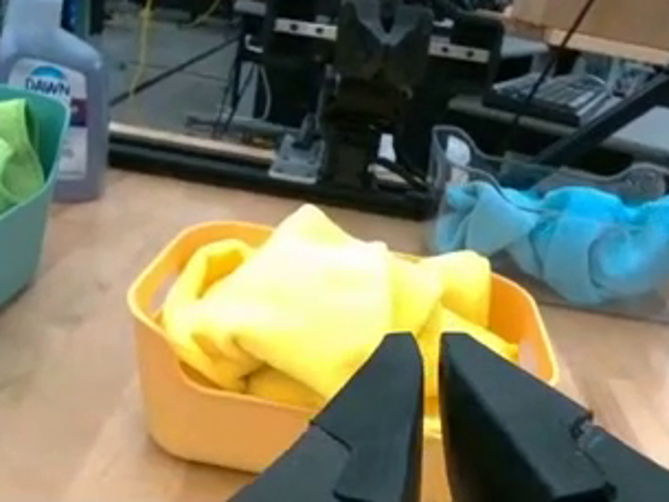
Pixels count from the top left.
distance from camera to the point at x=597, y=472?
63 mm.
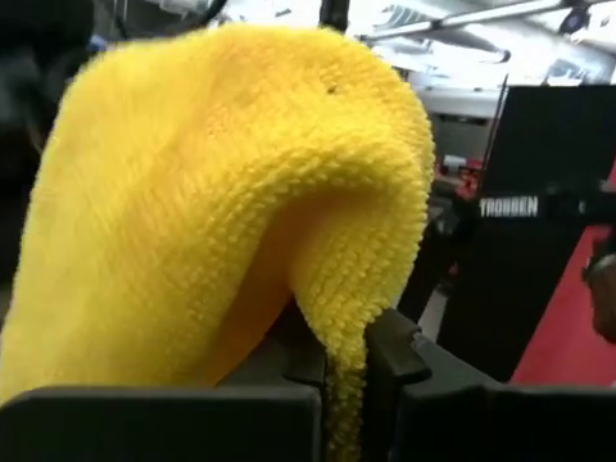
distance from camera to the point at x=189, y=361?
86 mm.
